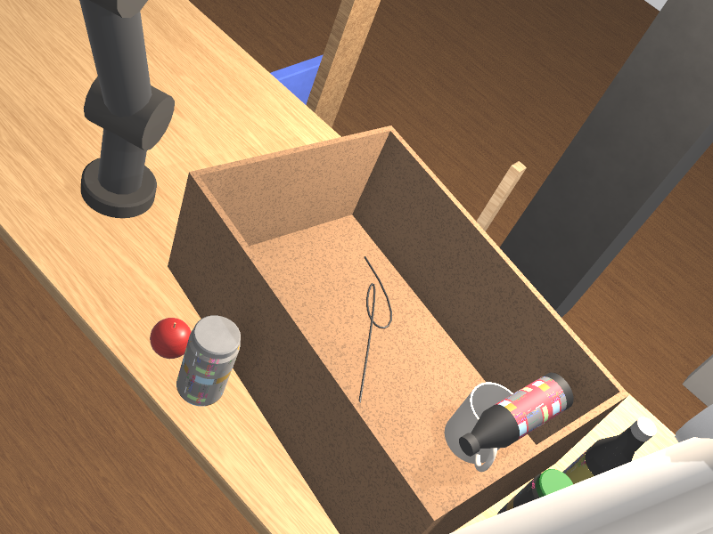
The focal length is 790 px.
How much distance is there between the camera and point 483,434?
1126 mm

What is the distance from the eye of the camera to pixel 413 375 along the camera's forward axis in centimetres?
133.5

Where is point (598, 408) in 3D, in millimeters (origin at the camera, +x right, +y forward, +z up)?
(341, 1121, -199)

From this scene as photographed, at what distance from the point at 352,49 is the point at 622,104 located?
75.4 centimetres

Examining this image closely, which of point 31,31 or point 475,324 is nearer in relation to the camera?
point 475,324

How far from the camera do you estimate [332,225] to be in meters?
1.504

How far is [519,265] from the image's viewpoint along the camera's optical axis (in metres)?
2.476

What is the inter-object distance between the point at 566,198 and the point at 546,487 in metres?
1.308

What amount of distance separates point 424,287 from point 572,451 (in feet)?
1.237

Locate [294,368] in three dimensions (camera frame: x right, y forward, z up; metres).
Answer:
(-0.084, 1.083, -0.139)

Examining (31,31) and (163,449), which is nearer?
(31,31)

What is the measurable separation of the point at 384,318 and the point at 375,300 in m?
0.040

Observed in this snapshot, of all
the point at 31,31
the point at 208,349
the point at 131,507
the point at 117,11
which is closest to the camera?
the point at 117,11

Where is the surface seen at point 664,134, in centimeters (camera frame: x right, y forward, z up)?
(77.5, 200.0, 33.3)

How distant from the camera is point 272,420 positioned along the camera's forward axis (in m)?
1.178

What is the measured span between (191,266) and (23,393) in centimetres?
107.6

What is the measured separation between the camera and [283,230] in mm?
1434

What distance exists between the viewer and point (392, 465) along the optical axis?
0.961m

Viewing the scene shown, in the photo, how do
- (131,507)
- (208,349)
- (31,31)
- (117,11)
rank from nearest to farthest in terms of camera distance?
(117,11)
(208,349)
(31,31)
(131,507)

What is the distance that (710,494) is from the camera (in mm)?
599

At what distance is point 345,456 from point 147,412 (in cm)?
124.5

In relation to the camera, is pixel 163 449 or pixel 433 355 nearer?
pixel 433 355

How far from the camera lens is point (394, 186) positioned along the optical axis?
141.9cm
